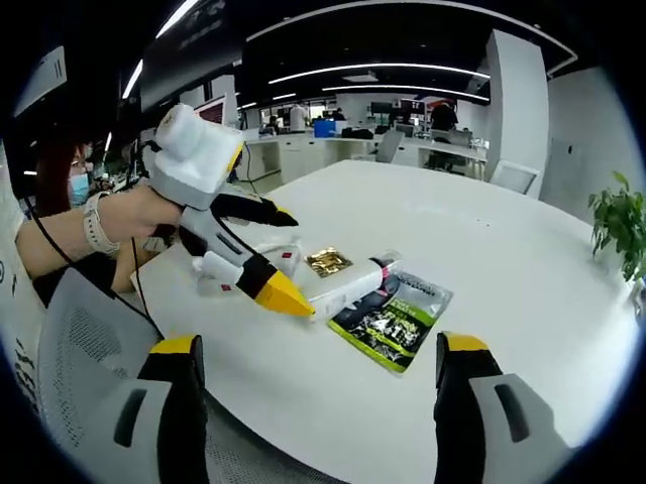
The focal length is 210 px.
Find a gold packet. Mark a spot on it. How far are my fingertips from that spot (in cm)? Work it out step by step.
Where the fingertips would meet: pixel (337, 329), depth ~ 12.8 cm
Gold packet: pixel (328, 261), depth ~ 37.2 cm
Ahead = object depth - fingertip depth = 37.2 - 12.8 = 24.4 cm
Right of the fingertips ~ 0.4 cm
Down from the fingertips ~ -2.2 cm
Straight-line distance = sqrt(ahead**2 + right**2 + down**2) = sqrt(24.4**2 + 0.4**2 + (-2.2)**2) = 24.5 cm
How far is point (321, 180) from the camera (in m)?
0.807
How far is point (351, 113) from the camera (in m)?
5.098
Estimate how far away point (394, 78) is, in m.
4.317
